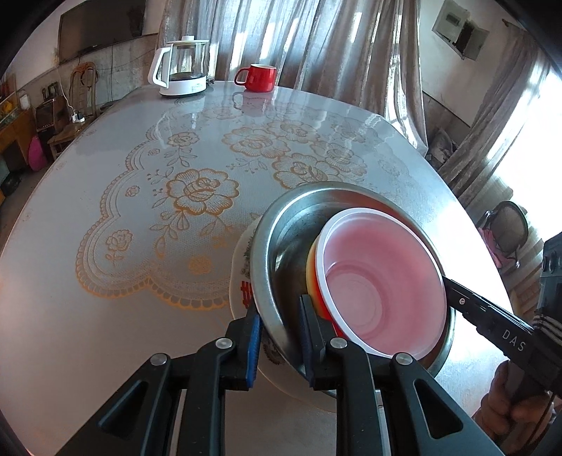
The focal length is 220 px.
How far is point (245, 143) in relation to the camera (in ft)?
1.074

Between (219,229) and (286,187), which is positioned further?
(286,187)

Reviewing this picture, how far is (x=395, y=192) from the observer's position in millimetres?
351

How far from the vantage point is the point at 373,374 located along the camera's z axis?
6.5 cm

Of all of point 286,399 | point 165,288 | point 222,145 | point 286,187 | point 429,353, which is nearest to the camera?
point 429,353

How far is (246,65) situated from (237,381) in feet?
6.002

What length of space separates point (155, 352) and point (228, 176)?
8.69 inches

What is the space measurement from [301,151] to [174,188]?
0.726 feet

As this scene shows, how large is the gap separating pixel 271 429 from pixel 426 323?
146 mm

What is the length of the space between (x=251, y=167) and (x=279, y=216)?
0.569ft

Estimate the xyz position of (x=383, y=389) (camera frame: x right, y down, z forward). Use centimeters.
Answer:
(4.0, 5.5, 6.1)

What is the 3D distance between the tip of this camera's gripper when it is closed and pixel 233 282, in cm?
3.6

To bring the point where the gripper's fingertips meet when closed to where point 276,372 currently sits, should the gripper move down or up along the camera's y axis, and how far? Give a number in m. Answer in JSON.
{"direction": "down", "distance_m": 0.044}

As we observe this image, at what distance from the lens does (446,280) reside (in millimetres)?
143

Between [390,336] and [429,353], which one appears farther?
[390,336]

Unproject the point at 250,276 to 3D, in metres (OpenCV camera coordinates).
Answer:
(-0.016, 0.018, 0.119)

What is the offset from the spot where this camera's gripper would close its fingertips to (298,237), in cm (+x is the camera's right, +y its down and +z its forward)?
(1.4, -4.0, 2.6)

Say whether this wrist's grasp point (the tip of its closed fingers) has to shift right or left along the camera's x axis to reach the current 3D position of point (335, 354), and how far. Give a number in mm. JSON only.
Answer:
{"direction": "right", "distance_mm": 21}

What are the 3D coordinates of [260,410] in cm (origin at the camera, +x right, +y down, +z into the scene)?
(-1.4, 12.6, 12.9)

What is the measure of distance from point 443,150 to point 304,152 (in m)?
2.513

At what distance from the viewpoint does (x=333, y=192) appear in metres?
0.175

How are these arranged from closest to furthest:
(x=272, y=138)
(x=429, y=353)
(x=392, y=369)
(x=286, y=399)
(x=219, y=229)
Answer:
(x=392, y=369)
(x=429, y=353)
(x=286, y=399)
(x=219, y=229)
(x=272, y=138)

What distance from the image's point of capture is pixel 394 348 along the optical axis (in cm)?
13.4

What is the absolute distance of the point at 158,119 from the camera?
337 millimetres

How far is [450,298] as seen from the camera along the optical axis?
13.3 cm

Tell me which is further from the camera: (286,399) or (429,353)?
(286,399)

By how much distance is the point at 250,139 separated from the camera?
13.31 inches
